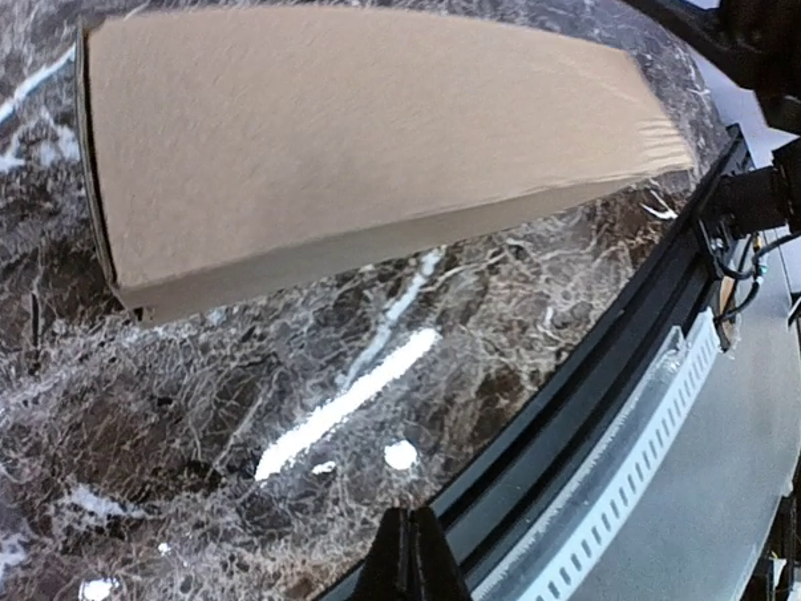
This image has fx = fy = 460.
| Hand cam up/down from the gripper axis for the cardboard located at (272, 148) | up |
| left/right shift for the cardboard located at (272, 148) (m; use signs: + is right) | -0.02 |
